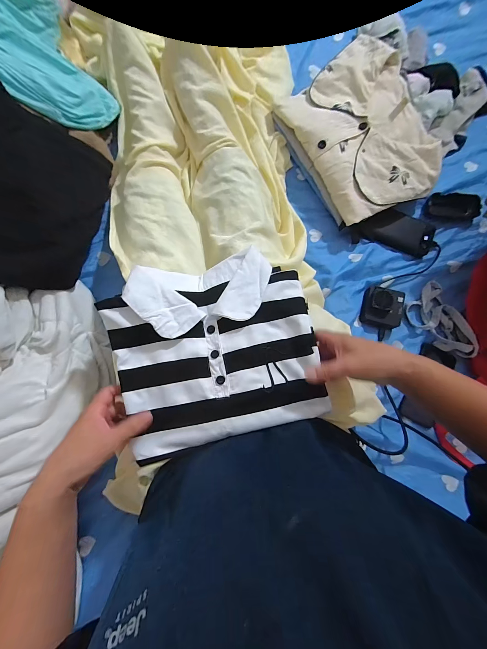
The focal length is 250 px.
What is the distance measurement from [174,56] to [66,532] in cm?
75.8

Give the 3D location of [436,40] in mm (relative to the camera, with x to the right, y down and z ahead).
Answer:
(461, -680, 603)

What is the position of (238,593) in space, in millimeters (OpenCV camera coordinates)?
(-4, 185, 173)

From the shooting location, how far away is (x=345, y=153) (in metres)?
0.497

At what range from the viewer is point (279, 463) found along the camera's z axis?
272 mm

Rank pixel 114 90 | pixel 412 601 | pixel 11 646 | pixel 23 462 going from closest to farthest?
pixel 412 601 < pixel 11 646 < pixel 23 462 < pixel 114 90

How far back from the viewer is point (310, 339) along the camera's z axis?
1.183 feet

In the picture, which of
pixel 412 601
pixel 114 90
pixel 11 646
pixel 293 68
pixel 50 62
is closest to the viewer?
pixel 412 601

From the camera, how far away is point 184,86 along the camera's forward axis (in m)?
0.488

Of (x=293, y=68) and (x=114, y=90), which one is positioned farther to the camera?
(x=293, y=68)

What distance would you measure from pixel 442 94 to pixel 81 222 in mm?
793

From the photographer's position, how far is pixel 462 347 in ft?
1.664

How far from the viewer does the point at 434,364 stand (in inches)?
11.14

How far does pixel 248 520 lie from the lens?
21.5cm

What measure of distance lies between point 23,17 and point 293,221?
0.651 m

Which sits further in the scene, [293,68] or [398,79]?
[293,68]

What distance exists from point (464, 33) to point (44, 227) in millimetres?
1027

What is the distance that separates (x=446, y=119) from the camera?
564 mm

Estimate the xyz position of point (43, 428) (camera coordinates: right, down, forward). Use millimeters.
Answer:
(-303, 157, 382)

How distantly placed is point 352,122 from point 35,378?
0.741 meters

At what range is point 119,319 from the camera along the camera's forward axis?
344mm

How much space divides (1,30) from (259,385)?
0.728 m

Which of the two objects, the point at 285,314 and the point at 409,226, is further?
the point at 409,226
